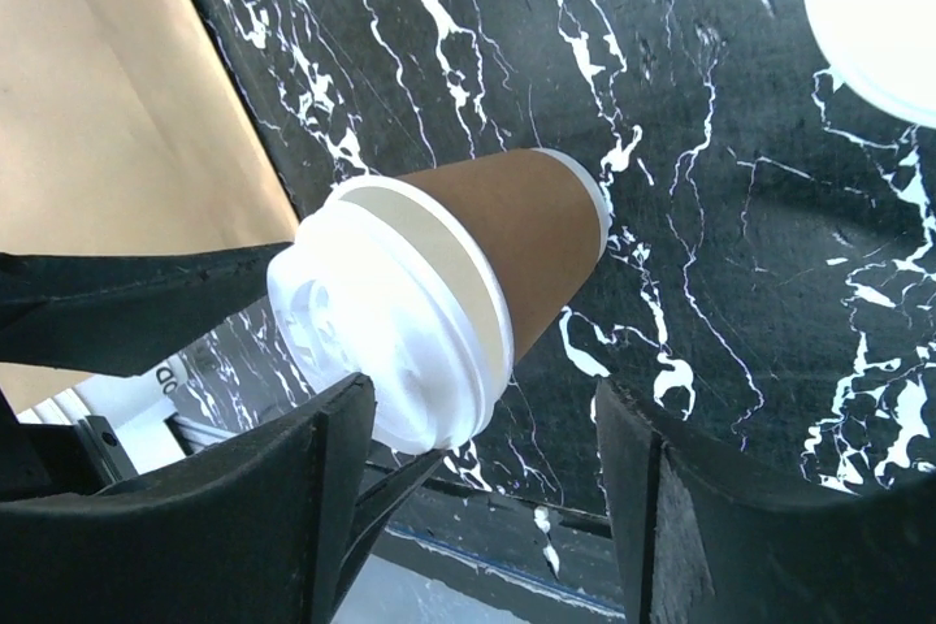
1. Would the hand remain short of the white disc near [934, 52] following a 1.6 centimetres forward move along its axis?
yes
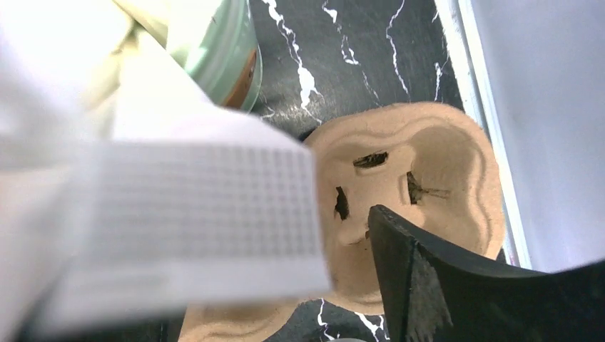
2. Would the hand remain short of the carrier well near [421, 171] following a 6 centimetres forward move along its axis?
no
